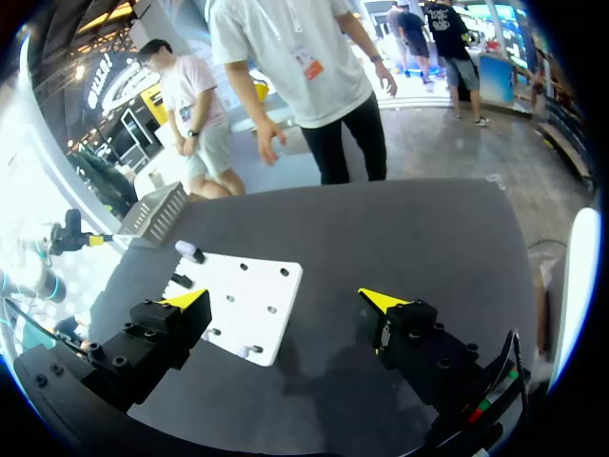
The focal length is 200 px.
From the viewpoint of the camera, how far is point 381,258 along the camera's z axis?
0.840ft

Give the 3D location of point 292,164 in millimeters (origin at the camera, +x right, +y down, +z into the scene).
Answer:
(0, -559, 1879)

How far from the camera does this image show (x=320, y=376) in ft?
0.602

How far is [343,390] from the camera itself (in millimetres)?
162

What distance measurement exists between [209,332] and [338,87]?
2.750 feet

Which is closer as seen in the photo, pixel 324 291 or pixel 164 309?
pixel 164 309

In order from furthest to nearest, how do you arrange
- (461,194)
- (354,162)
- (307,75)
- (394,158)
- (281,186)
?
(281,186)
(394,158)
(354,162)
(307,75)
(461,194)

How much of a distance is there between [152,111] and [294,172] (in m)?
5.021

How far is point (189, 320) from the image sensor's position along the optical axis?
7.4 centimetres

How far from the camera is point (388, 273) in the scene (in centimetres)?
23.7

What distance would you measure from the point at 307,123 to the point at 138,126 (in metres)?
5.592

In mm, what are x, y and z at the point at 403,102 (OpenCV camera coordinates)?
(1362, -1474, 1867)

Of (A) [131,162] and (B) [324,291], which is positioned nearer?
(B) [324,291]

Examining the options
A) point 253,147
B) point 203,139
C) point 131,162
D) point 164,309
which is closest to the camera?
point 164,309

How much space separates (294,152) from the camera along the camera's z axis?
2.028 m

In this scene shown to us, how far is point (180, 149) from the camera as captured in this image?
1054mm

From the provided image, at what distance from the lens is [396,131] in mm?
1615

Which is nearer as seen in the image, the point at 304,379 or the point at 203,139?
the point at 304,379

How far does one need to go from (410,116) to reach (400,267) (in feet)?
7.342

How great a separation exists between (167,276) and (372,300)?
475 mm

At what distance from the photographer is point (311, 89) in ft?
2.057

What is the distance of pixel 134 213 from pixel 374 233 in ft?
2.917

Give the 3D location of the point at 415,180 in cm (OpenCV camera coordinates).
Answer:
(22.5, -7.7, 31.5)
